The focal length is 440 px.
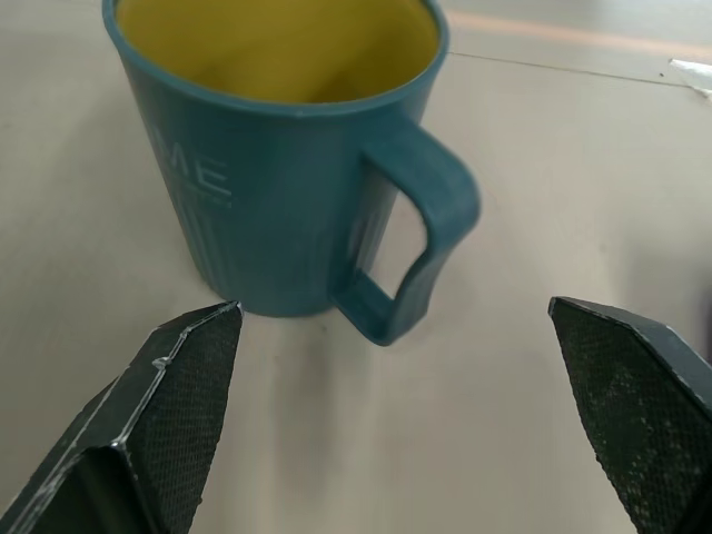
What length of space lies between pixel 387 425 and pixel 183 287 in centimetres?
8.4

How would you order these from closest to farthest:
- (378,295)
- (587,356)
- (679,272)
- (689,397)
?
(689,397), (587,356), (378,295), (679,272)

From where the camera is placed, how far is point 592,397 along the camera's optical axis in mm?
83

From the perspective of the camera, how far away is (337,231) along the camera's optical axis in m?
0.12

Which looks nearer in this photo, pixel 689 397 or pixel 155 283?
pixel 689 397

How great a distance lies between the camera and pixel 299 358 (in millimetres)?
146

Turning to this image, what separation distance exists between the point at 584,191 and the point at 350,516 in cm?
18.1

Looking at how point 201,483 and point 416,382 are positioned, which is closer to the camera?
point 201,483

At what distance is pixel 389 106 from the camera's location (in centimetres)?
9.3

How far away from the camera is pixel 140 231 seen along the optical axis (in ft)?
0.54

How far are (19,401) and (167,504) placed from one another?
3.71 inches

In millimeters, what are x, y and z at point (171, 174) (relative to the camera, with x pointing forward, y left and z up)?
(108, 44, 23)

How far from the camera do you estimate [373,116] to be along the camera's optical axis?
0.09 meters

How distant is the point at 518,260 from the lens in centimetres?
18.3

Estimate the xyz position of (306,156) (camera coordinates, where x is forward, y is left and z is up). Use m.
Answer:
(0.093, 0.009, 0.023)

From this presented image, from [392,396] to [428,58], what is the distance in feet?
0.33

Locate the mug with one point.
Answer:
(277,166)

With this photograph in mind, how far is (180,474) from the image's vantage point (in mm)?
67
